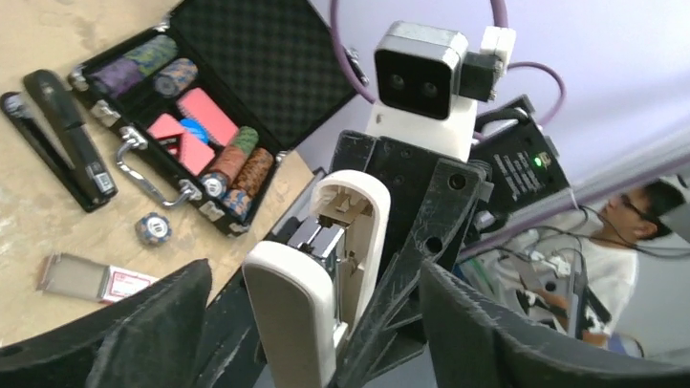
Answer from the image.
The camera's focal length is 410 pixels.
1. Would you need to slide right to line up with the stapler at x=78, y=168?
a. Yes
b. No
b
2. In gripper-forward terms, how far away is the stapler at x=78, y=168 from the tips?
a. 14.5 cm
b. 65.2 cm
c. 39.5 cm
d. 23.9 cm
d
